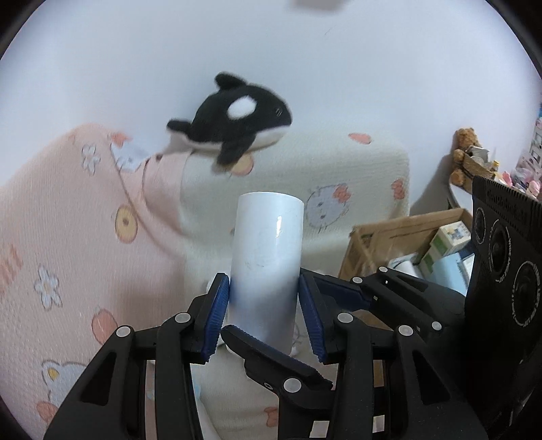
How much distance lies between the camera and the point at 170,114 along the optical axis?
0.36m

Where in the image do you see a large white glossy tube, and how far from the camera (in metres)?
(266, 257), 0.117 metres

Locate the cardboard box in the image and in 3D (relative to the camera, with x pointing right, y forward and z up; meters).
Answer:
[407,233], at (0.234, 0.292, -0.014)

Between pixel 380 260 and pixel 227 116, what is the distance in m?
0.36

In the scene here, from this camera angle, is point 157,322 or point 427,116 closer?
point 157,322

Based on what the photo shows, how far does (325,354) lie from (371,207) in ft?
1.55

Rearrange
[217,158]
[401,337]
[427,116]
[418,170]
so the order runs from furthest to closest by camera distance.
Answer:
[418,170] > [427,116] > [217,158] > [401,337]

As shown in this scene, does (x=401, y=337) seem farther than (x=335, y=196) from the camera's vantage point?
No

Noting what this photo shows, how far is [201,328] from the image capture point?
7.5 cm

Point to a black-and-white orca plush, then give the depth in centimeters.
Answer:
(234, 125), 30.7 centimeters

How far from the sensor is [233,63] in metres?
0.32

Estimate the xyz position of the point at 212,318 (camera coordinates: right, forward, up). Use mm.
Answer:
(-25, 84, -42)

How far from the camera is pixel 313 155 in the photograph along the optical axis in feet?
1.21

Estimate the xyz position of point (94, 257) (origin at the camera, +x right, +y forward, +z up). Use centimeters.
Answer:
(-29.8, 26.2, -5.5)

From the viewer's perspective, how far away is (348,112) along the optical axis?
424 mm

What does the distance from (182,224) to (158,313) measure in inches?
7.79

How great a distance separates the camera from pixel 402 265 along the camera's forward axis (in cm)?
31.3

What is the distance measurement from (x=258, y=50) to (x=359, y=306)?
0.45m

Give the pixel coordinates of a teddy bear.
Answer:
(466, 152)

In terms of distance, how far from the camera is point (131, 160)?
0.34m

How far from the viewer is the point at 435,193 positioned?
0.68m

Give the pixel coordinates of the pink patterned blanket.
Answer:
(68,236)
